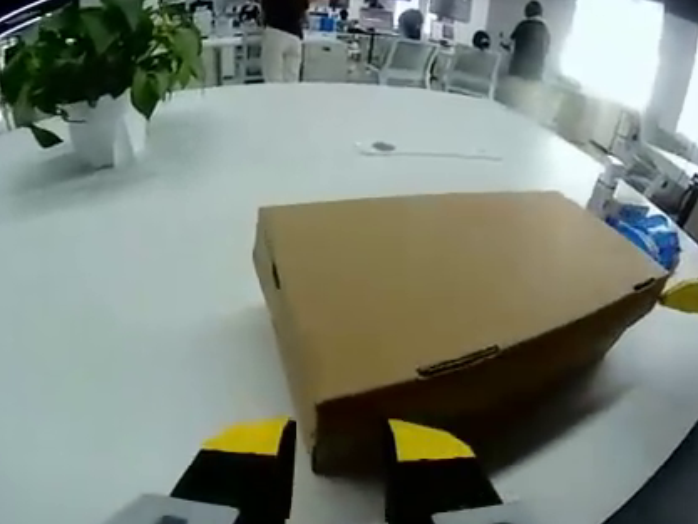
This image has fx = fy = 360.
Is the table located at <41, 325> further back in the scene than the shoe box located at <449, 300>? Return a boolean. true
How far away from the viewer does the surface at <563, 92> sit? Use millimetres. Roughly 3179 millimetres.
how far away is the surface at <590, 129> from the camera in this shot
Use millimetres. That's 3257 millimetres.
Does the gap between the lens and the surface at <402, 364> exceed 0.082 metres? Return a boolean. true
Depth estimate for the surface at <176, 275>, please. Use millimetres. It's roughly 303 millimetres from the lens.
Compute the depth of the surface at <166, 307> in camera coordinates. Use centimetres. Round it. I'd estimate 27 centimetres.
